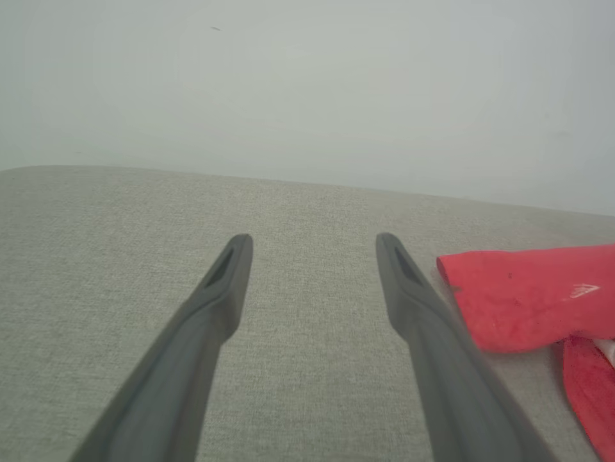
**Judge whether the surface at (106, 194) lies more than 63 cm away from the camera. Reply YES or NO.**
NO

**For this image, determine the depth of the surface at (612, 21). Tell me briefly.**
Maybe 45.0 cm.

**The surface at (138, 112) — depth? Tell me briefly.**
Estimated at 55.5 cm.

**What depth does the camera see the surface at (75, 297) at? Tell me briefly.**
About 22.8 cm from the camera.

**depth check: the surface at (441, 18) vs the surface at (22, 319), which is farther
Tell me briefly.**
The surface at (441, 18), I'd say.

**How far is the surface at (181, 233) from where the picture was taken? Tell me briefly.**
29.7 cm, roughly.

